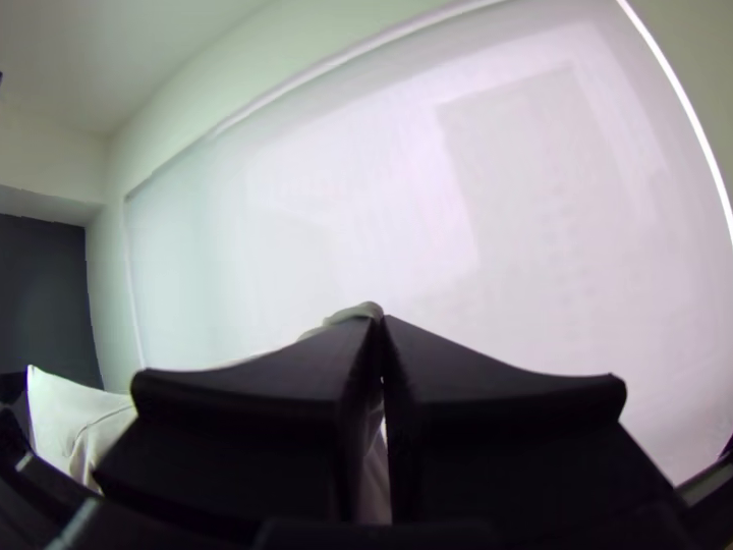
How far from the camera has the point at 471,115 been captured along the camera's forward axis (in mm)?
682

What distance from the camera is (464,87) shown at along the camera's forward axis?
686 mm

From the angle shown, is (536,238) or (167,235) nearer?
(536,238)

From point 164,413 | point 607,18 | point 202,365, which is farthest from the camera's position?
point 202,365

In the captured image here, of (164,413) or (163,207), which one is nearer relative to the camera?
(164,413)

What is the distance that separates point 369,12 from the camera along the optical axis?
74.2 cm

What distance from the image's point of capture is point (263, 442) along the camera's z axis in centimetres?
4.0

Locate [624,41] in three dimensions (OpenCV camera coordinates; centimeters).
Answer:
(61.8, -53.3, 51.7)

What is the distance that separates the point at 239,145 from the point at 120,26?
0.735 metres

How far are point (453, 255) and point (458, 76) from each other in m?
0.413

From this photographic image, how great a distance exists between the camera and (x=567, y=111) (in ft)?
1.957

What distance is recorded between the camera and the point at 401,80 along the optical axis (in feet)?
2.449

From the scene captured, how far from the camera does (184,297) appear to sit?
1033 millimetres

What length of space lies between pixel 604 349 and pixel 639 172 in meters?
0.374

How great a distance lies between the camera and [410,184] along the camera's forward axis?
29.08 inches

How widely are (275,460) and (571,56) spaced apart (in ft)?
2.902

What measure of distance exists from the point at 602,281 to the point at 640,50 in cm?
57.1

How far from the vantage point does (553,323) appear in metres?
0.622

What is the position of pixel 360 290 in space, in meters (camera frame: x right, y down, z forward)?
(-0.013, 0.035, 0.785)

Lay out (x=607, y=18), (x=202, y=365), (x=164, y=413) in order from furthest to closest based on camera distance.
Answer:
(x=202, y=365)
(x=607, y=18)
(x=164, y=413)

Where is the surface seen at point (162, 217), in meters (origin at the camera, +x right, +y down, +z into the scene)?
(-0.742, -0.187, 1.104)

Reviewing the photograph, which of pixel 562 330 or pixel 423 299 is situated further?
pixel 423 299

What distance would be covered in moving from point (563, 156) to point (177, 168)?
118.8 centimetres
